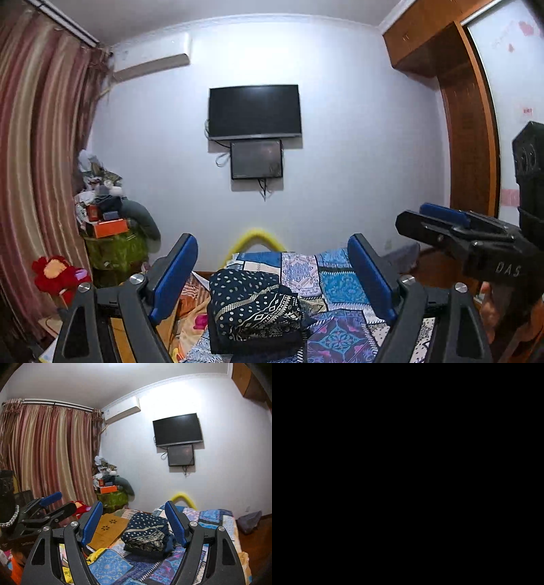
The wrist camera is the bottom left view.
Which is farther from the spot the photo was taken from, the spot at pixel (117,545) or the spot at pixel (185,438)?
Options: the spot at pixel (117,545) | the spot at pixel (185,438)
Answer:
the spot at pixel (185,438)
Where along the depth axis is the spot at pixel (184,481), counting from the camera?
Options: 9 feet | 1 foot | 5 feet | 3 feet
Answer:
5 feet
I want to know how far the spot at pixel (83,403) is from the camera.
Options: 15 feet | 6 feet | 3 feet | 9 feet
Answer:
6 feet
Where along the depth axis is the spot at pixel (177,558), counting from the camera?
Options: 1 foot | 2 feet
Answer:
1 foot
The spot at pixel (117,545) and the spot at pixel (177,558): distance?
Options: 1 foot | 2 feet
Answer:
1 foot
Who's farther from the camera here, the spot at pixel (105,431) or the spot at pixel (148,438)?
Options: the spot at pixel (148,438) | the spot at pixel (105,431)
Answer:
the spot at pixel (105,431)
